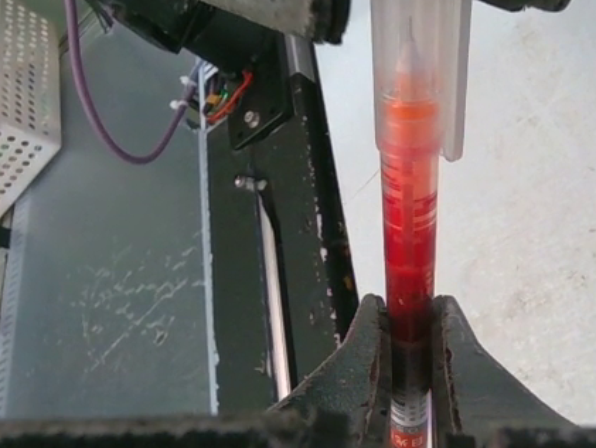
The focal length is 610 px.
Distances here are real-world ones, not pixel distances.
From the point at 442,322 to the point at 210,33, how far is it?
46.5 cm

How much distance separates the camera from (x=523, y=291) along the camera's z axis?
319 millimetres

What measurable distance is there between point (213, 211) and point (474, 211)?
26.1 centimetres

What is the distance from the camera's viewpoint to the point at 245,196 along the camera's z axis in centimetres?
52.3

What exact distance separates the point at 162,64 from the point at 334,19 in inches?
27.09

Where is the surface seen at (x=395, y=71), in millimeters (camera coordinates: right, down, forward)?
(14, -22, 88)

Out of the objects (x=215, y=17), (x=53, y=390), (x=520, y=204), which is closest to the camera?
(x=520, y=204)

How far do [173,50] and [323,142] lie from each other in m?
0.141

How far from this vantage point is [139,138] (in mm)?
699

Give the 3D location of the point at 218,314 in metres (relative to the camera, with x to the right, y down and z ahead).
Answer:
(-0.060, 0.071, 0.499)

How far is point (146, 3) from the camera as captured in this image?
486 mm

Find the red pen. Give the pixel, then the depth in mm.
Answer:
(409,200), 101 mm

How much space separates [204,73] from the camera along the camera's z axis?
24.93 inches

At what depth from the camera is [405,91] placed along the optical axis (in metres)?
0.089

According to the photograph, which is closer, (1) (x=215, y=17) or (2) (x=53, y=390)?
(1) (x=215, y=17)

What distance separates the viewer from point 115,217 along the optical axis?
0.678 m

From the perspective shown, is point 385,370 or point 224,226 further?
point 224,226

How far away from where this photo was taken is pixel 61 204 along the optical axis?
2.586ft
